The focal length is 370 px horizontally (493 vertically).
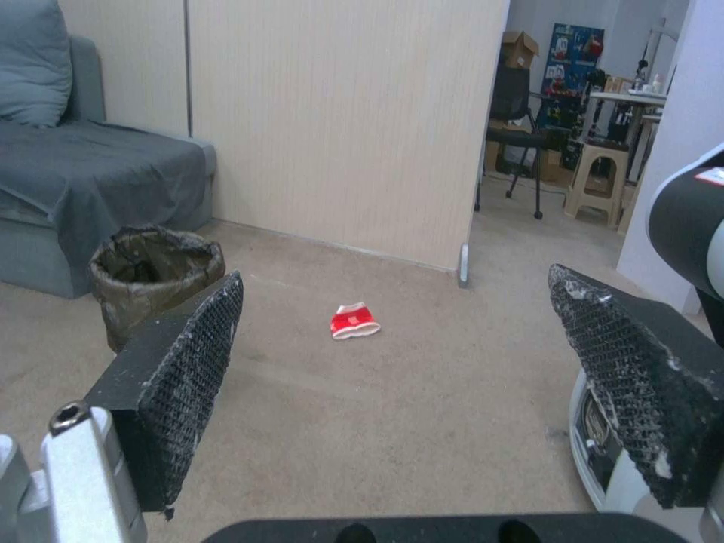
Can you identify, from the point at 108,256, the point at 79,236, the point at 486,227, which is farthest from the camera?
the point at 486,227

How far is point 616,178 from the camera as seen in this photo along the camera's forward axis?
8.666 feet

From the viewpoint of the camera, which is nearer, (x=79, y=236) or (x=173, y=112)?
(x=79, y=236)

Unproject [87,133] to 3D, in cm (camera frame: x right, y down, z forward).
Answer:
(-110.5, -42.1, 144.5)

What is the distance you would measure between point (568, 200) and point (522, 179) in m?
1.042

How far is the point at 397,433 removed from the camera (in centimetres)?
85.6

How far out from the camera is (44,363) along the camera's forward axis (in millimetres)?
886

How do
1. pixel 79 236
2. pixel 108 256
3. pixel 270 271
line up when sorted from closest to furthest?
pixel 108 256, pixel 79 236, pixel 270 271

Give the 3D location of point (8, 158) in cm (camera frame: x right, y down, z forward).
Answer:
(-100.4, -24.4, 102.6)

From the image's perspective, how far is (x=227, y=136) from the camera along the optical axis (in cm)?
168.5

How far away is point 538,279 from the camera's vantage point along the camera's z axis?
5.622ft

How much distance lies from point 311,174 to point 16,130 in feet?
3.501

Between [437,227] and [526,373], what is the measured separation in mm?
672

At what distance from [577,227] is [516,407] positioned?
78.84 inches

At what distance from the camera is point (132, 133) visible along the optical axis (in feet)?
5.152

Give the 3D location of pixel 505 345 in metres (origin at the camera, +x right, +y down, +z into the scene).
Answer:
(0.469, 0.178, 1.227)

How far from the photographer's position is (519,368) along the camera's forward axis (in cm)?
112.6

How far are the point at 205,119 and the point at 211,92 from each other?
3.90 inches

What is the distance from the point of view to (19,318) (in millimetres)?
1000

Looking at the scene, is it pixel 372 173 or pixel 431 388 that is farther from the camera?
pixel 372 173

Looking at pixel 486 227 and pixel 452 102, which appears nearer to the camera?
pixel 452 102

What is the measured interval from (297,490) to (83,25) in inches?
73.30

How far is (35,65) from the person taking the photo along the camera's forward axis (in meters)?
1.462
